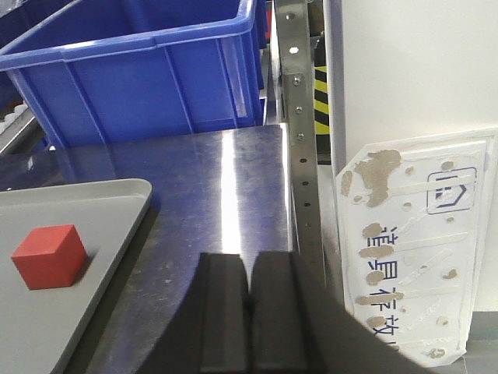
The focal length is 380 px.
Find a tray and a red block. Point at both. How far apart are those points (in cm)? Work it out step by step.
Tray: pixel (43, 322), depth ≈ 28.3 cm
Red block: pixel (49, 259), depth ≈ 29.6 cm
Difference in the image plane ≈ 4.4 cm
Depth difference = 29.6 − 28.3 = 1.3 cm
Total distance = √(difference in the image plane² + depth difference²) = √(4.4² + 1.3²) = 4.6 cm
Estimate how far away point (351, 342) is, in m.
0.076
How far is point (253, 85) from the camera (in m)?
0.551
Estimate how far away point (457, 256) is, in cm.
87.6
